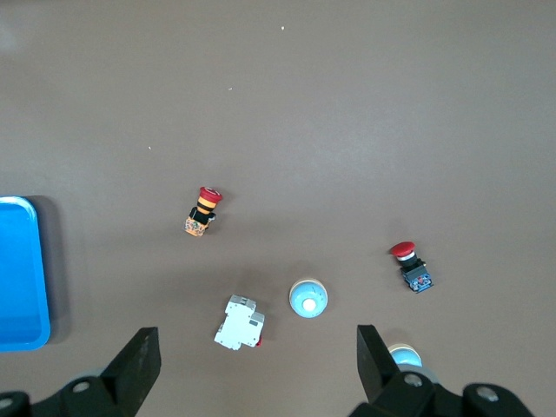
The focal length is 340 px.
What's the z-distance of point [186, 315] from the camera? Roughly 23.1 in
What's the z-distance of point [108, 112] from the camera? Roughly 22.1 in
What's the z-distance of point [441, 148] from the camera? Roughly 21.5 in
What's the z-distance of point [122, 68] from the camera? Roughly 21.8 in
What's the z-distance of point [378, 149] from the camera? Roughly 21.6 in
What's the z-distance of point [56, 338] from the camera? Roughly 23.5 in
